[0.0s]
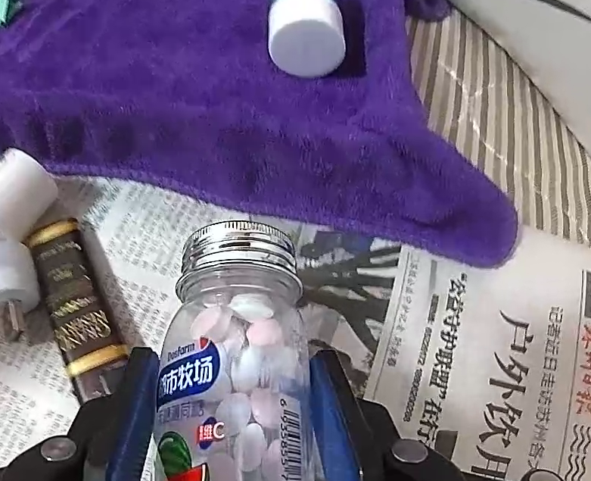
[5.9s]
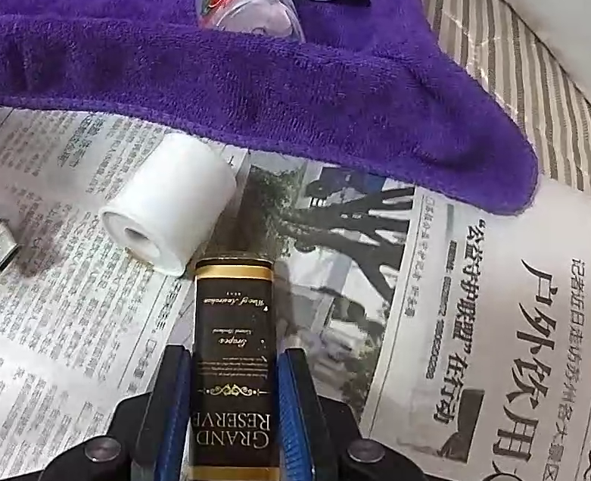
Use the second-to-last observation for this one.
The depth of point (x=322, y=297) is 16.3 cm.
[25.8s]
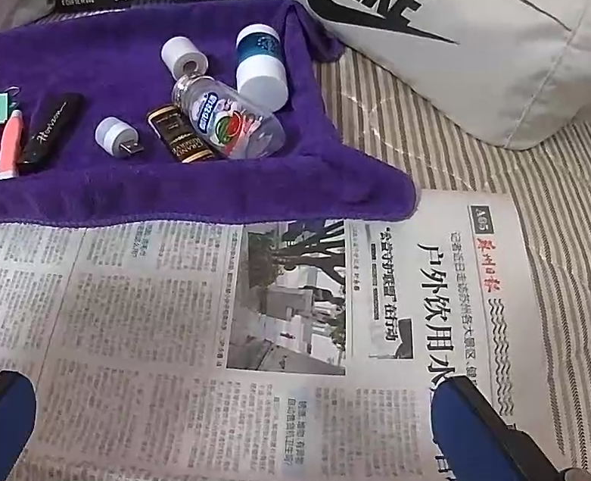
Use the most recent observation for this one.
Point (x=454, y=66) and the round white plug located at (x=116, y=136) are 23.7 cm apart.
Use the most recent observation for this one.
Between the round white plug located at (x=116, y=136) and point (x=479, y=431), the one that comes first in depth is point (x=479, y=431).
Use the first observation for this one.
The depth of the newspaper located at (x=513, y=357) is 15.4 cm.
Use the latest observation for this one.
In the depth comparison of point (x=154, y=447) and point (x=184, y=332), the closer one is point (x=154, y=447).
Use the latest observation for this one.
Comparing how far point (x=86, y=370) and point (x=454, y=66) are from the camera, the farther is point (x=454, y=66).
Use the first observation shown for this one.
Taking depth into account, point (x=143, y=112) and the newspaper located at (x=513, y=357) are 16.0 cm apart.
